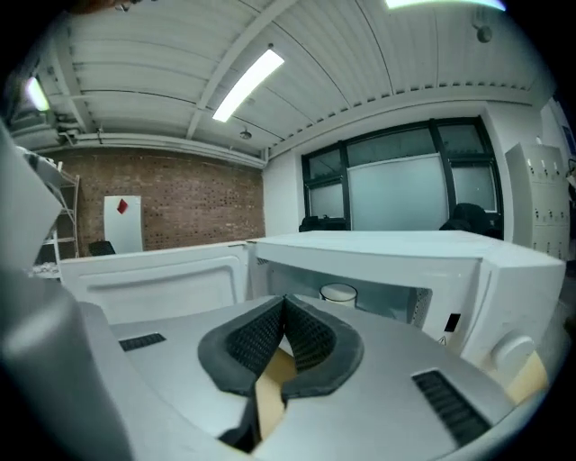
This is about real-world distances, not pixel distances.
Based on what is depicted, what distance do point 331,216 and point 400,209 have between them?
4.273 feet

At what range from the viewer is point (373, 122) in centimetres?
168.0

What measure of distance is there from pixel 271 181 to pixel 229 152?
1.23 meters

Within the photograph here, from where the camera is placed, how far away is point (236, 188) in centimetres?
301.3

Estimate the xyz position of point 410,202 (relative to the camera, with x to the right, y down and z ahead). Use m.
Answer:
(1.999, -0.437, 1.729)

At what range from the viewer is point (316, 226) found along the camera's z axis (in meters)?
2.43

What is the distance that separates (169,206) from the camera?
2018 mm

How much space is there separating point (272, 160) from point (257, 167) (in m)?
0.40

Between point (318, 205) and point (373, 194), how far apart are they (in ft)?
3.84

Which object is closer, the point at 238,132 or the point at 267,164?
the point at 238,132

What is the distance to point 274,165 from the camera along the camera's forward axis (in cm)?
324.9

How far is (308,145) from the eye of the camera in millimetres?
2562

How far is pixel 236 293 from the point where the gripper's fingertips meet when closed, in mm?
193

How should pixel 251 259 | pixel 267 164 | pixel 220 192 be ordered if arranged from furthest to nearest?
pixel 267 164
pixel 220 192
pixel 251 259

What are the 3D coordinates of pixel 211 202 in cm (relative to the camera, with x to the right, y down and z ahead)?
(-157.8, -56.4, 259.9)

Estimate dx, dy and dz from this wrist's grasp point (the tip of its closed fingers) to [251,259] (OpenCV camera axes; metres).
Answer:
(-0.067, 0.011, 0.169)

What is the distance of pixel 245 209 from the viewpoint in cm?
320.3

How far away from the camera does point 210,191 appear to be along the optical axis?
258.0 cm

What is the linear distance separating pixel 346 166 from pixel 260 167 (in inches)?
80.68

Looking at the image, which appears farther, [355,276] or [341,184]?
[341,184]

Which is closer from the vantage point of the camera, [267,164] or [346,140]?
[346,140]

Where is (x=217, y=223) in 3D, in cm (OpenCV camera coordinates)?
(-147.4, -11.6, 270.8)

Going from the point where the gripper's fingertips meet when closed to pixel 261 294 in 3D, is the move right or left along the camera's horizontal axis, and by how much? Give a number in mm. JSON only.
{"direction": "left", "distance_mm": 50}

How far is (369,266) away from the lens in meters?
0.13

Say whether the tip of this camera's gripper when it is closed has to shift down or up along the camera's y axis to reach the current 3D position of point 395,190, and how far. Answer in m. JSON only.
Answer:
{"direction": "up", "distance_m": 0.699}

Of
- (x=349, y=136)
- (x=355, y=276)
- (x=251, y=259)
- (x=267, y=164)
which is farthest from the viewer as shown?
(x=267, y=164)

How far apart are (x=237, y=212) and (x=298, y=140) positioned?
207.0 cm
